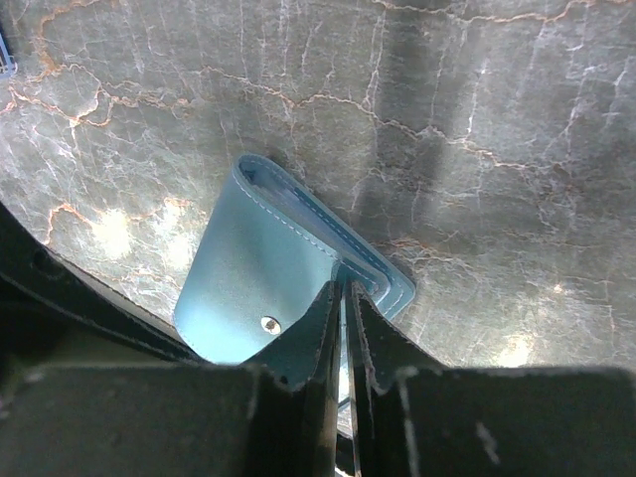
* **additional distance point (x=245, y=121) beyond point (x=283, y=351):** 0.07 m
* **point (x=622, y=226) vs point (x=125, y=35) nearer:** Point (x=622, y=226)
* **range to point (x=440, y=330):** 0.15 m
